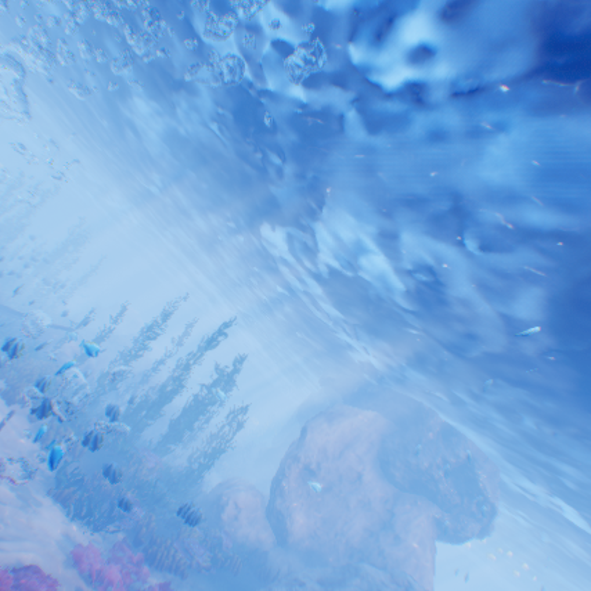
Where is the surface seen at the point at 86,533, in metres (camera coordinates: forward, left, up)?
(12.96, 6.45, -7.34)

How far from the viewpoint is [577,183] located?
8183 millimetres

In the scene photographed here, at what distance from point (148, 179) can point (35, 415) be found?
1858cm

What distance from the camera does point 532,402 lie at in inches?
615

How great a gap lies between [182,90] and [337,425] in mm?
17231

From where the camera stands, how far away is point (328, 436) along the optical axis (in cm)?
2281

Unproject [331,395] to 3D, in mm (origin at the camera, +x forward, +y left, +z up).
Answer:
(35632, -2824, -8144)

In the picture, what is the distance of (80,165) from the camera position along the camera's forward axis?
150ft

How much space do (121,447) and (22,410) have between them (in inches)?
152

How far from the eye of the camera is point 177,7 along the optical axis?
12.6 m

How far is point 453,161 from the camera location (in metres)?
9.82

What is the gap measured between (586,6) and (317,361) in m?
32.4

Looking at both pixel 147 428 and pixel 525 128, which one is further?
pixel 147 428

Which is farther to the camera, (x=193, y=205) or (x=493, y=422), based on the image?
(x=193, y=205)

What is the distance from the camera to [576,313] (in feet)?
35.1

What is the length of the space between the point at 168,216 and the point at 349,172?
24.9 m

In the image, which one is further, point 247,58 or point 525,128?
point 247,58

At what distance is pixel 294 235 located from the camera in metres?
19.4

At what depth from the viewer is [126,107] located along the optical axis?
72.0ft

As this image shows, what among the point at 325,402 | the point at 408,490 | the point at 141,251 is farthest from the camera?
the point at 141,251

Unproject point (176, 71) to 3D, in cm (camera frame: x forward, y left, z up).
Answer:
(1551, 414, 766)

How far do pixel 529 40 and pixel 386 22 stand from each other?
8.53 ft

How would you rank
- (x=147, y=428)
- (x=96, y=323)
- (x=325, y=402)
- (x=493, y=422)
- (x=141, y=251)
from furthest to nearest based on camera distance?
(x=141, y=251)
(x=96, y=323)
(x=325, y=402)
(x=147, y=428)
(x=493, y=422)
